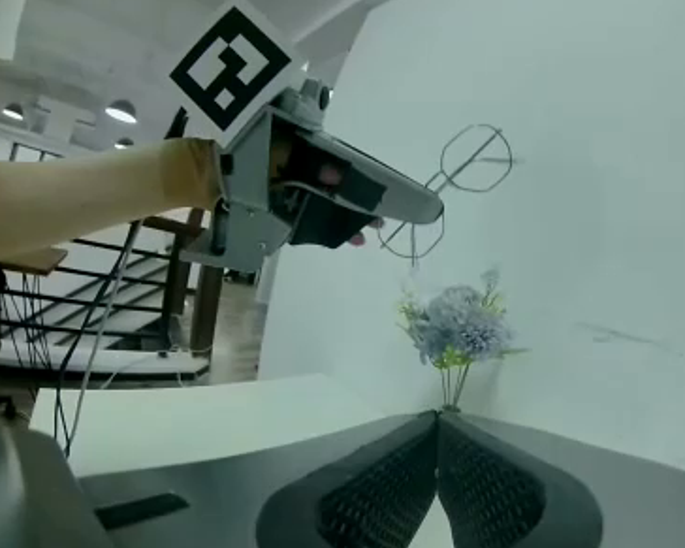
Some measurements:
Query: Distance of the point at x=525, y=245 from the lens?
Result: approx. 15.2 in
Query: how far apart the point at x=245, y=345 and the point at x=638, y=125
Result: approx. 118.3 in
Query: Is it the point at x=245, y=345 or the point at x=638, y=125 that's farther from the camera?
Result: the point at x=245, y=345
